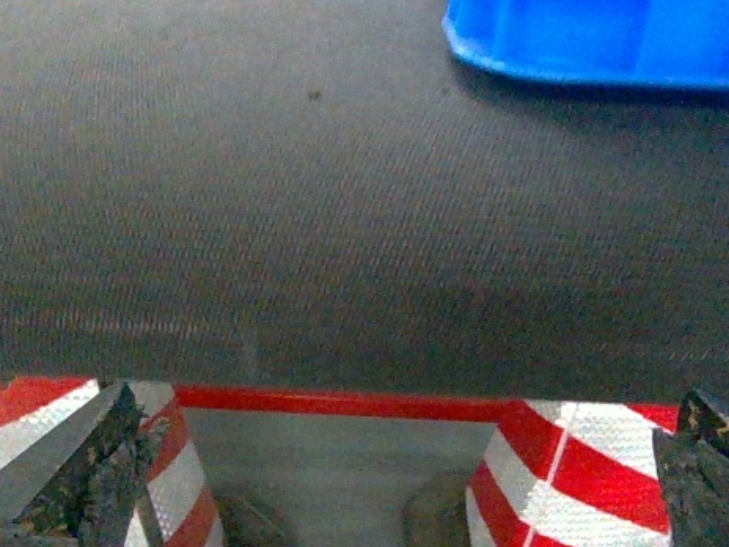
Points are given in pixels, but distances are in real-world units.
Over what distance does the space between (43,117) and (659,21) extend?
177mm

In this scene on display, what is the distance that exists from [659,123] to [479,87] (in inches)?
2.08

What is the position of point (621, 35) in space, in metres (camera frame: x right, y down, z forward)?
(0.070, -0.065, 0.173)

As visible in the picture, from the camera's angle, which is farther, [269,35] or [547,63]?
[269,35]

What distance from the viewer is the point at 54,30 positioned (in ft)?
0.850

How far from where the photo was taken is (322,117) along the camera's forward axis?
188 millimetres

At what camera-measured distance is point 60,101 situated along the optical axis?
7.75 inches

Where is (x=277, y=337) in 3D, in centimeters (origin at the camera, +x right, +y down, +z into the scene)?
(-2.2, 1.6, 15.8)

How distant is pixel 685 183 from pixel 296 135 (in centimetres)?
10.6

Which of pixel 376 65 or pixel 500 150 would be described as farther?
pixel 376 65

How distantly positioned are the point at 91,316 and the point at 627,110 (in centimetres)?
15.8

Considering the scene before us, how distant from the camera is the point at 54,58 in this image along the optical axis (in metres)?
0.227

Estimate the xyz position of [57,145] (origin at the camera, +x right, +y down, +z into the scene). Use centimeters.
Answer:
(-8.8, -3.7, 18.0)

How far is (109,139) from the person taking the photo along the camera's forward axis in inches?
7.14

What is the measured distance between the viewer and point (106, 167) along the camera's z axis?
0.569 feet

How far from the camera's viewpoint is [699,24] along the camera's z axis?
16.8 cm

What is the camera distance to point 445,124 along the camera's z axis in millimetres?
181

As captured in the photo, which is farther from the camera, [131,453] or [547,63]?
[547,63]

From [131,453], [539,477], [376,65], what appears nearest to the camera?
[131,453]

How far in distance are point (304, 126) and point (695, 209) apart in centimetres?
10.8

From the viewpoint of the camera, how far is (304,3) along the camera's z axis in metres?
0.305

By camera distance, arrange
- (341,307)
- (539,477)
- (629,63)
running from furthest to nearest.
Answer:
(539,477) → (629,63) → (341,307)

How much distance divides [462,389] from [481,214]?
0.146 ft
